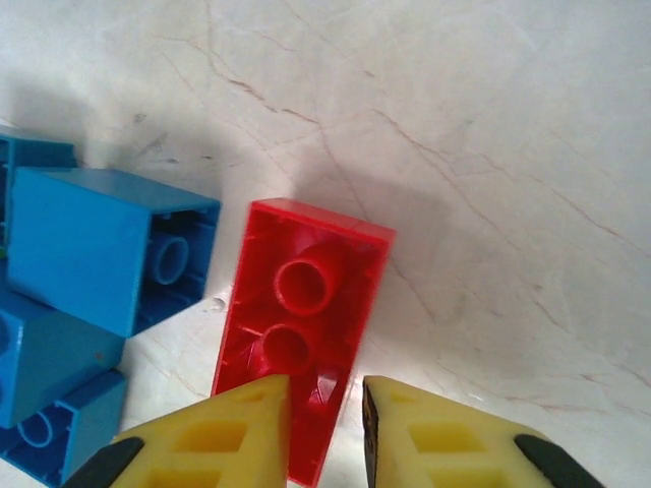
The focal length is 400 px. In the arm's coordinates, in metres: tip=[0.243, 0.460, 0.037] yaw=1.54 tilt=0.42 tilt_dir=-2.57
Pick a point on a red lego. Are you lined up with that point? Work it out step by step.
Red lego: pixel (306, 306)
Where the gripper would land: (328, 392)
Error right in the image ≈ -0.003 m
Error up in the image ≈ 0.023 m
Image right, in the arm's axes = (cos(yaw), sin(yaw)) = (cos(1.54), sin(1.54)) = (0.031, 1.000)
Image up, in the arm's axes = (-sin(yaw), cos(yaw)) = (-1.000, 0.031)
Move = error right * image right + error up * image up = -0.003 * (0.031, 1.000) + 0.023 * (-1.000, 0.031) = (-0.023, -0.002) m
New position = tip + move = (0.243, 0.460) + (-0.023, -0.002) = (0.220, 0.458) m
Distance to move = sqrt((-0.023)^2 + (-0.002)^2) = 0.023 m
Lined up (within 0.02 m)? 0.023 >= 0.02, so no
